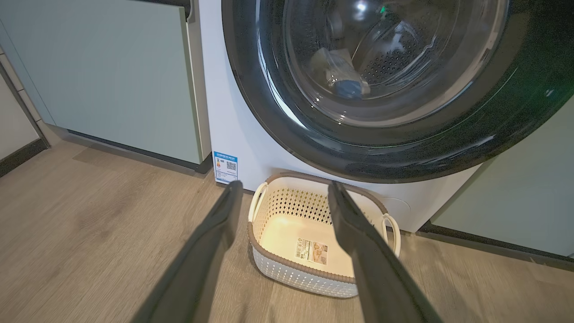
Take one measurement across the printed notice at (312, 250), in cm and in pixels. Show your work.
Actual size ≈ 7.7 cm
Edge pixels: (296, 247), (327, 254)
Apparent size = √((327 − 296)² + (254 − 247)²) = 32 px
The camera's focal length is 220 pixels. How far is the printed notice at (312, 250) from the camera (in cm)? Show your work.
Depth = focal length × actual size / apparent size = 220 × 7.7 / 32 = 52.9 cm
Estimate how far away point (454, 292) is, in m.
0.520
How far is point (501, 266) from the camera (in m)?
0.595
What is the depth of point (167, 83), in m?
0.474
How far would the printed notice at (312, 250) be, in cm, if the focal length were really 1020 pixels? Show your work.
Depth = focal length × actual size / apparent size = 1020 × 7.7 / 32 = 245.4 cm
